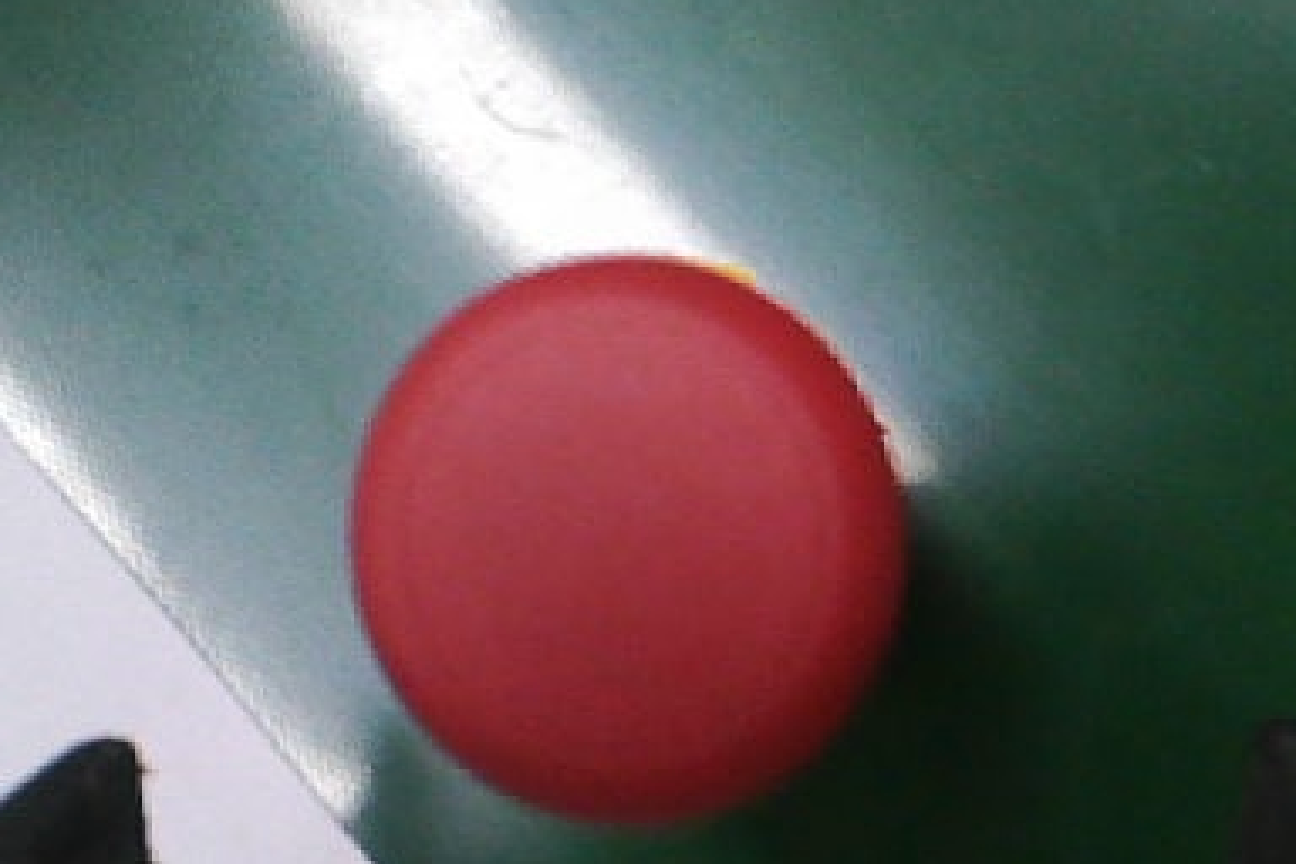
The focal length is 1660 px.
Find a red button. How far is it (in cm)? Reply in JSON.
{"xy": [629, 511], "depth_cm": 11.3}
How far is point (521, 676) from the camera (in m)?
0.113
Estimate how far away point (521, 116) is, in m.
0.191
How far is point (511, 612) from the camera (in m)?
0.113
